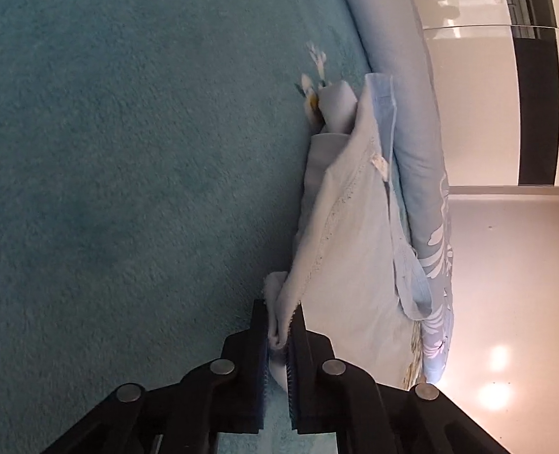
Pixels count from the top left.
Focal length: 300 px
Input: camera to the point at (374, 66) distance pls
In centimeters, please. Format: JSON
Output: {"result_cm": 33.0}
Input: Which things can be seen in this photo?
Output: A teal fabric surface, a pale garment or cloth, a light blue fabric item with a floral print, glossy white panels and dark gripper fingers.
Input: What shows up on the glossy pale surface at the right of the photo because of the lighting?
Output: Bright reflected glare spots
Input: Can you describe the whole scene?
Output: A dark two-fingered gripper reaches in from the bottom edge towards a pale, crumpled piece of cloth lying on a teal fabric surface. Behind the cloth is a light blue, floral-printed fabric item, and glossy white panels fill the right side. The view appears tilted, with the teal surface taking up most of the left side.
